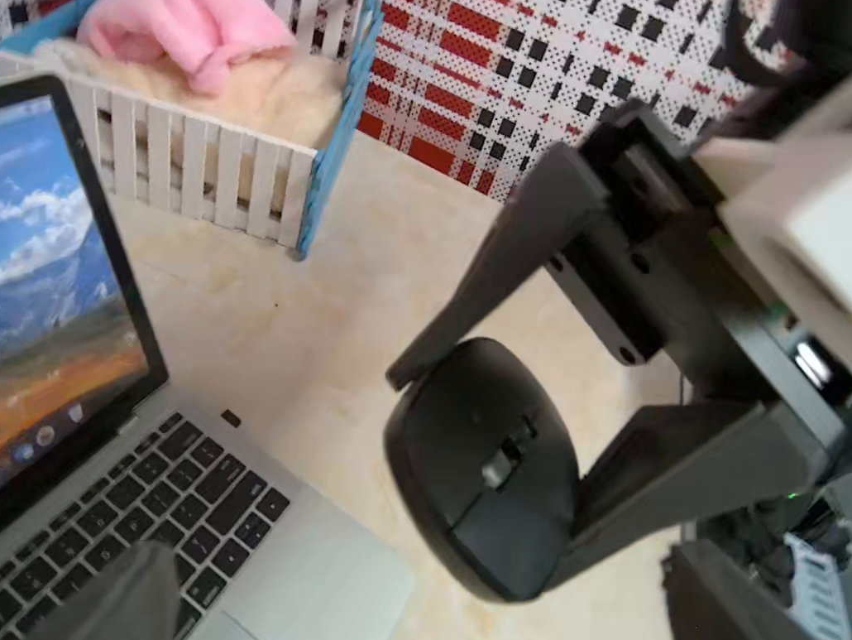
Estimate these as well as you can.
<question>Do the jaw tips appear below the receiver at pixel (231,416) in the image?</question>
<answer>yes</answer>
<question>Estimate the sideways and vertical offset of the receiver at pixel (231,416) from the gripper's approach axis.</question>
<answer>5.0 in to the left / 7.0 in down</answer>
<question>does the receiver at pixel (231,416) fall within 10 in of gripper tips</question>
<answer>no</answer>
